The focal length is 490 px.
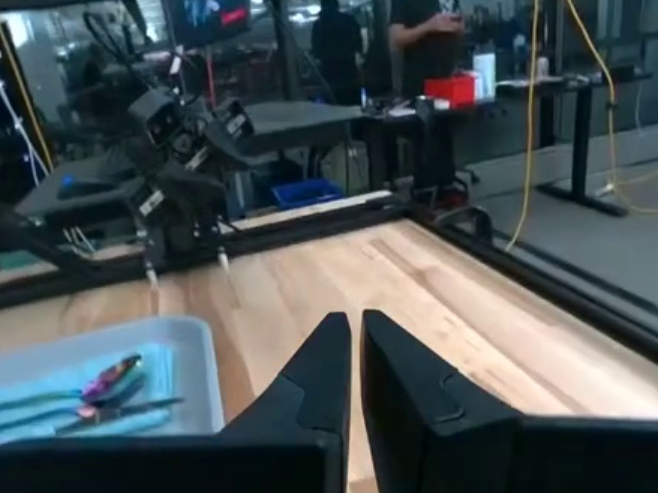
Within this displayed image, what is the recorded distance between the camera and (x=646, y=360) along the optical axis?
1.374ft

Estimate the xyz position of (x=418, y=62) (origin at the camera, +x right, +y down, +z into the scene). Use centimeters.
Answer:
(47.3, -97.7, 261.2)

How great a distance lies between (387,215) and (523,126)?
3.466m

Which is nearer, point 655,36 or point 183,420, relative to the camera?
point 183,420

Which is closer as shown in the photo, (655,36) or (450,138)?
(450,138)

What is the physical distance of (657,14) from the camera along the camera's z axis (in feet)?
12.730

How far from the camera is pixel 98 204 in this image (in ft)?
3.280

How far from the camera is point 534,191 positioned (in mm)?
3540

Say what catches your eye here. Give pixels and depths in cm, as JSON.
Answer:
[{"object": "tray", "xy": [41, 357], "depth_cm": 50.8}, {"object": "table", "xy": [484, 286], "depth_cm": 57.1}]

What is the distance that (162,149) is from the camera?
553mm

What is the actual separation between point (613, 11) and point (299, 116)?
12.041 feet

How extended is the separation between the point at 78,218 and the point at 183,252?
396mm

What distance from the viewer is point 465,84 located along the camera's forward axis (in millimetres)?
2349

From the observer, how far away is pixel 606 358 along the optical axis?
0.427 meters

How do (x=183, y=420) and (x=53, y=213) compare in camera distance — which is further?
(x=53, y=213)

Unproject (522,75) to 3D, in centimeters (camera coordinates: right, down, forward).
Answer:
(109.9, -97.5, 283.6)

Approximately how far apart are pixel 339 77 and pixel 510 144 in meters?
1.466

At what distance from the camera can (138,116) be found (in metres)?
0.534
